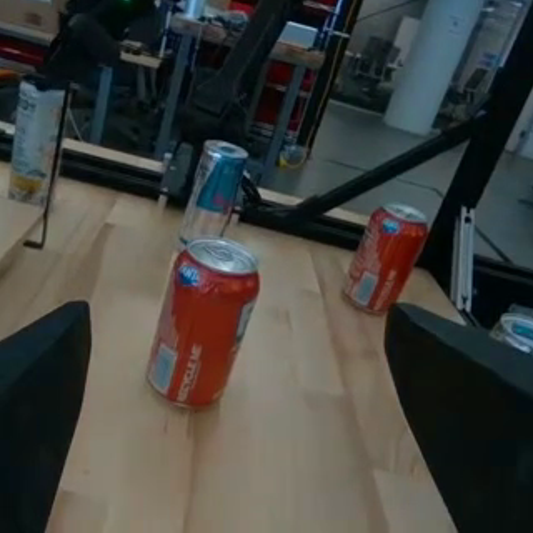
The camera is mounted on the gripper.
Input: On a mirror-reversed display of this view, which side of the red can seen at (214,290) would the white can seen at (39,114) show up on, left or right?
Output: Right.
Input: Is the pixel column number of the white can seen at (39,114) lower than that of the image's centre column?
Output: Yes.
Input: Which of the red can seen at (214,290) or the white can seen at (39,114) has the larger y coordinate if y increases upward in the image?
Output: The white can.
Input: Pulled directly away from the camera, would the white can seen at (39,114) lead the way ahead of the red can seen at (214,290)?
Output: Yes.
